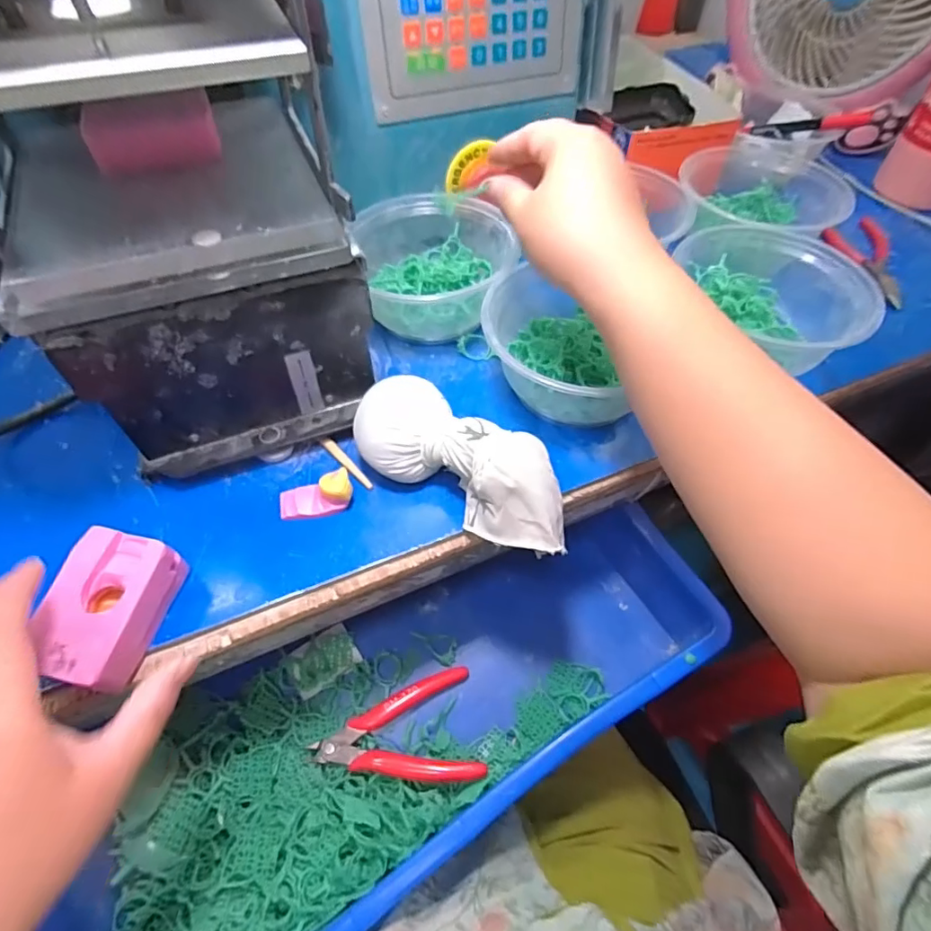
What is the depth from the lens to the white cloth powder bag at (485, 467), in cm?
32.0
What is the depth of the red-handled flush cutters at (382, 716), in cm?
37.6
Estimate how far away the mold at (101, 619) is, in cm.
26.8
